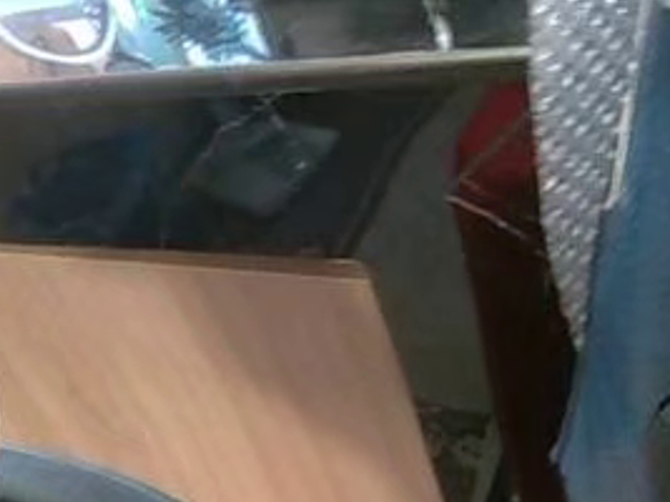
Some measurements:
**Question:** How big is the depth gap between pixel <224, 340> and pixel <362, 279>? I need it in centimetres. Tell me briefly.
**Answer:** Around 9.2 cm, I think.

**Question:** From where this photo was taken, how far away is pixel <598, 86>? I need it in centimetres. Answer in a sentence.
**Answer:** The camera is 26.2 cm from pixel <598, 86>.

**Question:** So how far away from us is pixel <327, 299> in this picture? I need it in centimetres. Answer in a sentence.
**Answer:** The camera is 51.3 cm from pixel <327, 299>.

**Question:** How distant is pixel <362, 279> from pixel <327, 299>? I need it in centimetres. Answer in a sentence.
**Answer:** My estimate is 3.1 cm.

**Question:** I'm wondering how far pixel <319, 259> is from pixel <598, 86>. I need it in centimetres. Tell me briefly.
**Answer:** Roughly 24.3 cm.

**Question:** Work out how far pixel <395, 320> is from pixel <390, 322>. I need it in centimetres. Tell me briefly.
**Answer:** roughly 0.4 cm

**Question:** How far is pixel <319, 259> from where the picture was taken? I need it in centimetres. Answer in a sentence.
**Answer:** It's about 49.0 cm away.

